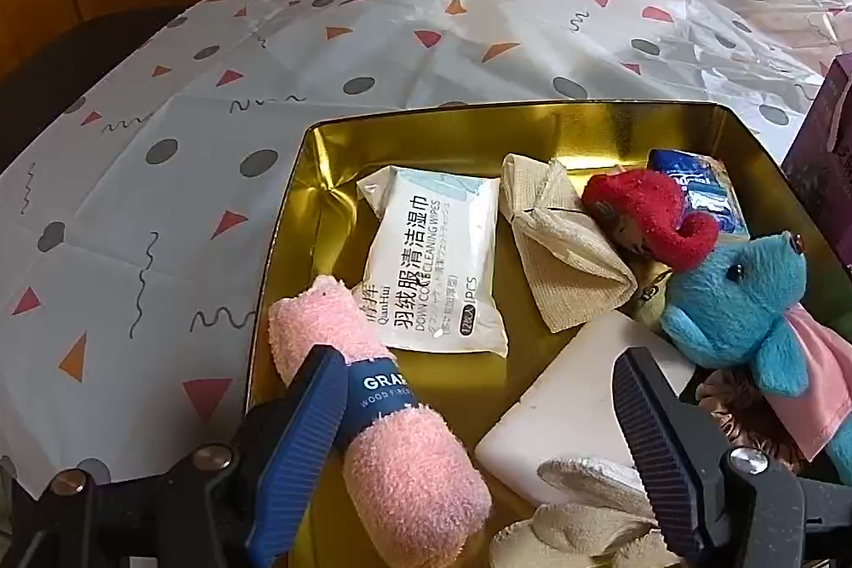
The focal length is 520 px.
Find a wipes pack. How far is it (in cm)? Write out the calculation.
Position in the image: (435, 272)
Edges: (367, 258), (493, 262)
Size in the image = √((493 − 367)² + (262 − 258)²) = 126 px
True size ≈ 6.2 cm
Distance from the camera = focal length × true size ÷ size in the image = 520 × 6.2 ÷ 126 = 25.6 cm
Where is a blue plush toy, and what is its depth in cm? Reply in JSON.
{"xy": [753, 311], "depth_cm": 19.8}
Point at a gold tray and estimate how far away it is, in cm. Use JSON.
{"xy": [482, 130], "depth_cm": 32.6}
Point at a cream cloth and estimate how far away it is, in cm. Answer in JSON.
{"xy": [567, 252], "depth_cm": 23.2}
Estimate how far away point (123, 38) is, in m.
0.576
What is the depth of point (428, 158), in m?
0.336
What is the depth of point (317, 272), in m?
0.286
